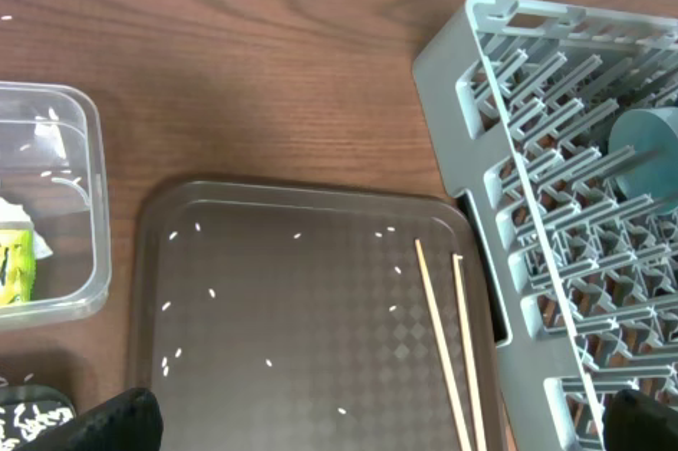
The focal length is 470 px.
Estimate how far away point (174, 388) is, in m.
0.331
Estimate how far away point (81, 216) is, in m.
0.337
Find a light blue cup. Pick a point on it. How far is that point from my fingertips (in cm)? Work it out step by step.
Where the fingertips would meet: at (380, 414), depth ≈ 9.5 cm
Light blue cup: at (667, 135), depth ≈ 46.1 cm
Forward = object depth − fingertip depth = 46.1 − 9.5 = 36.6 cm
Right of the fingertips ≈ 28.1 cm
Down from the fingertips ≈ -14.7 cm
Total distance = √(forward² + right² + down²) = √(36.6² + 28.1² + (-14.7)²) = 48.4 cm
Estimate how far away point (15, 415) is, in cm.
29.0
